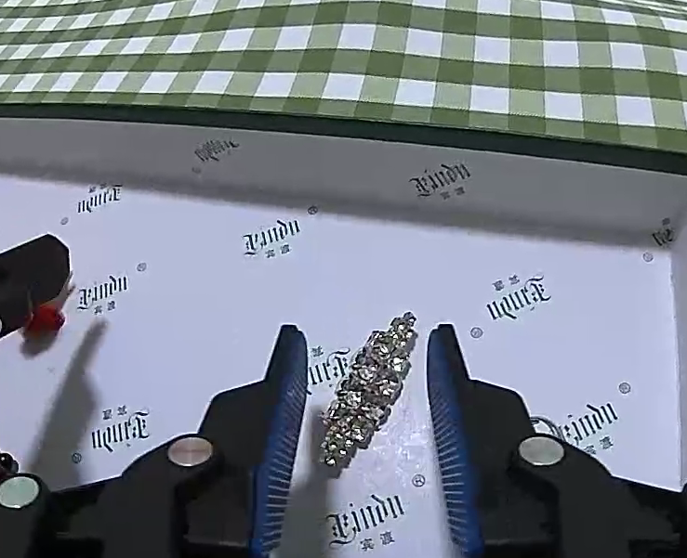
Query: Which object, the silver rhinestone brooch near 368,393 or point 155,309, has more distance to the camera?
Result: Point 155,309.
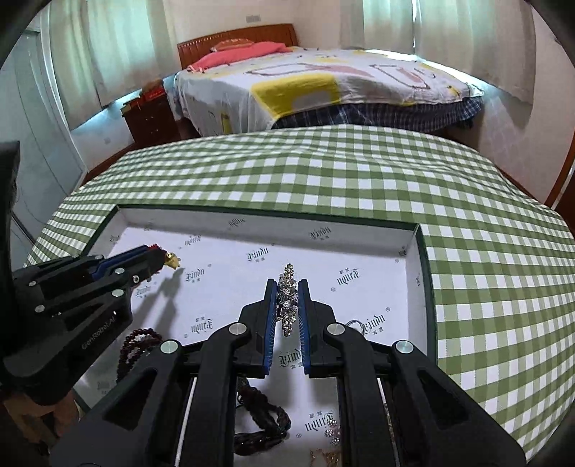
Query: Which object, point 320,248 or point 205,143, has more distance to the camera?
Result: Point 205,143.
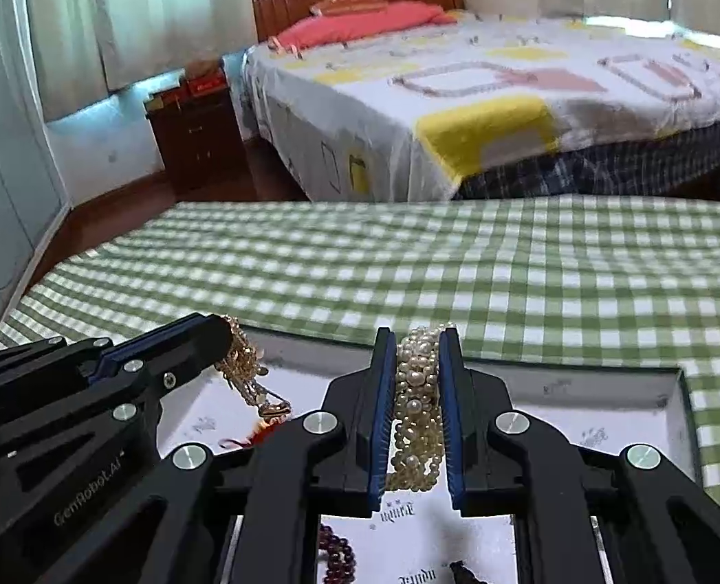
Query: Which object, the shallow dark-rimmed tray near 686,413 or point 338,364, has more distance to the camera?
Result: Point 338,364.
